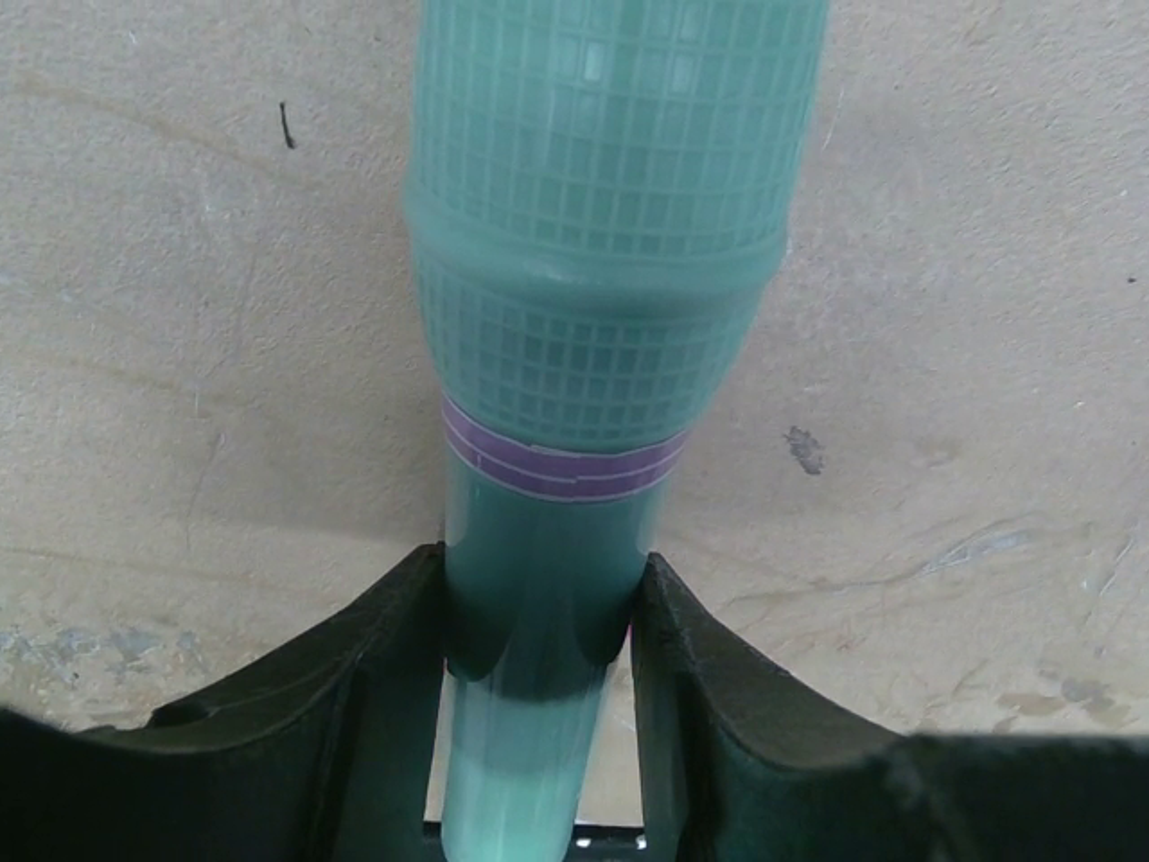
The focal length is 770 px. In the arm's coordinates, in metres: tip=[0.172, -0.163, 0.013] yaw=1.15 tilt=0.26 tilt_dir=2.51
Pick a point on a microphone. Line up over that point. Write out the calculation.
Microphone: pixel (600, 270)
Spot straight below the gripper: (541, 564)
Offset right in the picture ≈ 0.006 m
Offset up in the picture ≈ 0.075 m
Picture right, in the arm's axes = (cos(yaw), sin(yaw)) = (cos(1.15), sin(1.15)) = (0.408, 0.913)
Picture up, in the arm's axes = (-sin(yaw), cos(yaw)) = (-0.913, 0.408)
Move = offset right × picture right + offset up × picture up = 0.006 × (0.408, 0.913) + 0.075 × (-0.913, 0.408) = (-0.066, 0.036) m
New position = tip + move = (0.172, -0.163) + (-0.066, 0.036) = (0.106, -0.127) m
Distance to move = √((-0.066)² + 0.036²) = 0.075 m
Lined up to begin with (within 0.02 m)? 0.075 ≥ 0.02, so no
